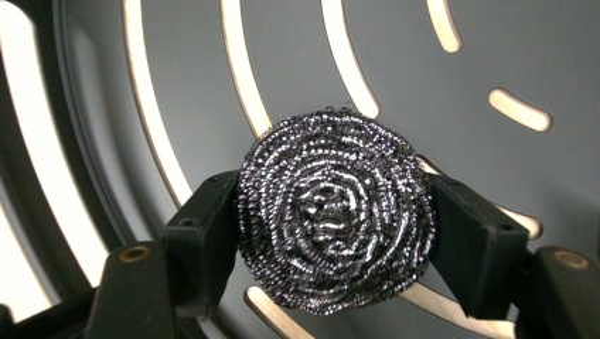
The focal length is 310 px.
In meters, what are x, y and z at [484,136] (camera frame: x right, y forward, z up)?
(0.072, 0.119, 0.013)

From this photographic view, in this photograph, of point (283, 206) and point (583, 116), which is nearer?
point (283, 206)

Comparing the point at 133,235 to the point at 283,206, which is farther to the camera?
the point at 133,235

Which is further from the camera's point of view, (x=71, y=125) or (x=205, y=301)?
(x=71, y=125)

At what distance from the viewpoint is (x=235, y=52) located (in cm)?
12.3

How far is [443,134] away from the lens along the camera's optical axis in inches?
4.70

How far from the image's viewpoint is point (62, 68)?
121 millimetres

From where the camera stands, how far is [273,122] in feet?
0.400

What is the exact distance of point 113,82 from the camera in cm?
12.4

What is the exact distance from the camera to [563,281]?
0.054 meters

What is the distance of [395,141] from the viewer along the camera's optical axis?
0.261 feet

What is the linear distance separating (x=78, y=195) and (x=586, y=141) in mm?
200

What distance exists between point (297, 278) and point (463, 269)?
0.131ft

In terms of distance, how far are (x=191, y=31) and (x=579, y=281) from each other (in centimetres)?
13.8

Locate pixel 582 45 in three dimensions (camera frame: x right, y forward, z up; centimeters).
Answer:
(10.7, 11.6, 4.7)

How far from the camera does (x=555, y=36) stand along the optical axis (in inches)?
4.61

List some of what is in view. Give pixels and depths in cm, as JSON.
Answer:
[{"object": "round steel-wool scourer", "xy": [336, 208], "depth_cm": 7.6}]

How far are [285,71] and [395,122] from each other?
0.048m
